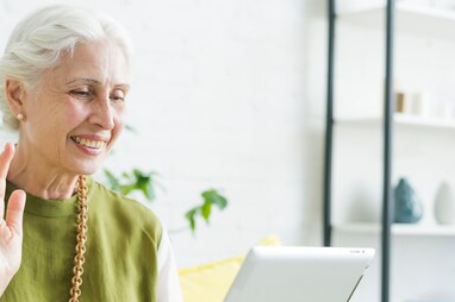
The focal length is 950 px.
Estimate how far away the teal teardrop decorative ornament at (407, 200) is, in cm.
334.8
